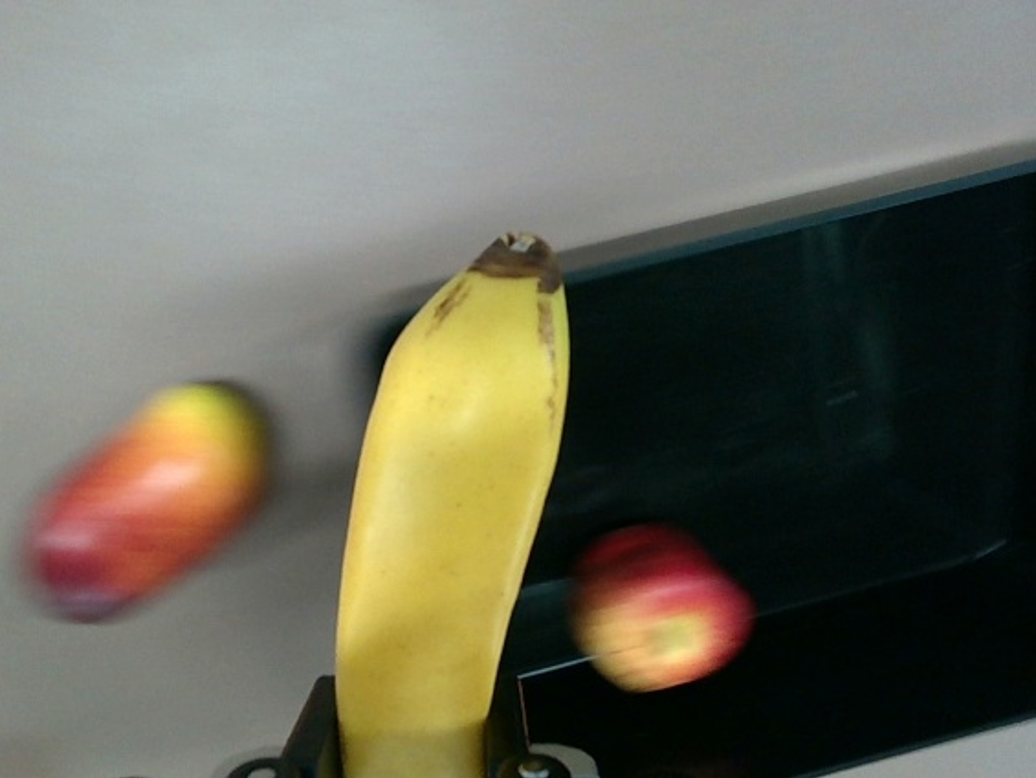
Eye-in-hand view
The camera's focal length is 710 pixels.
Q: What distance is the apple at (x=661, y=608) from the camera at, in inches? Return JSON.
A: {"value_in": 12.2}
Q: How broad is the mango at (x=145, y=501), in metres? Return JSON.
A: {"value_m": 0.064}
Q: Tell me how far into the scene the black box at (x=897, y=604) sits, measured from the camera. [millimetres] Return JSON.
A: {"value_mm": 382}
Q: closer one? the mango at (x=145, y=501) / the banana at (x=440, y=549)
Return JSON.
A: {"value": "banana"}
